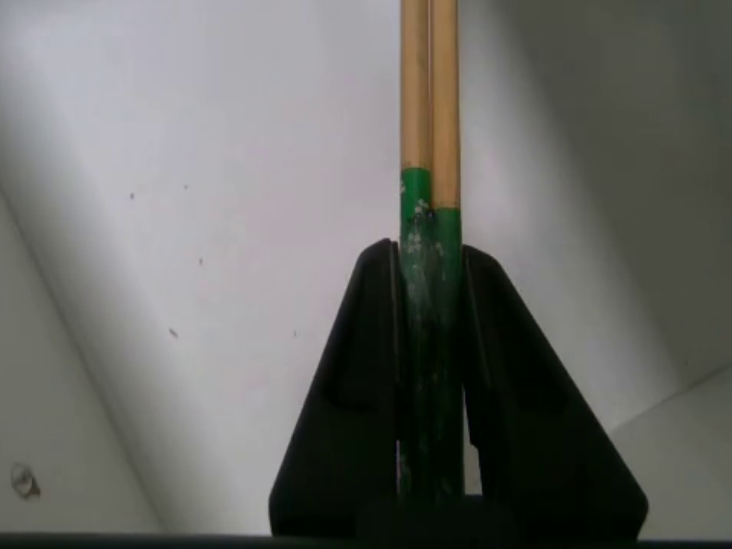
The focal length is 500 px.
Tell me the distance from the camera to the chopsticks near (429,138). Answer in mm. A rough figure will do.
117 mm
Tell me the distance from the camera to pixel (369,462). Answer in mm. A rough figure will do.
72 mm
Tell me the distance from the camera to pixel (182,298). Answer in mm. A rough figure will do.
207 mm
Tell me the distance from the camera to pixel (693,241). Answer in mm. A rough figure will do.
224 mm
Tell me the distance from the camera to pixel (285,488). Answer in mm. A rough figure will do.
70 mm
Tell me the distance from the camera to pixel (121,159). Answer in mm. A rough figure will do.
208 mm
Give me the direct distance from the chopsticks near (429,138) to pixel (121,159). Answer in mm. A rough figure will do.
147 mm
